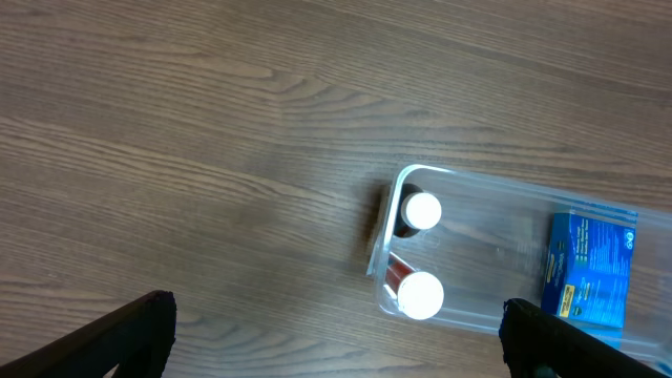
Would a positive result for the width of the blue box at (586, 278) minus the width of the white cap at (421, 288) indicate a calculation mistake? Answer: No
Which way should the camera pan to push the blue box at (586, 278) out of the frame as quickly as possible: right or left? Answer: Left
Which of the blue box at (586, 278) or the white cap at (421, 288) would need the larger backdrop to be photographed in full? Answer: The blue box
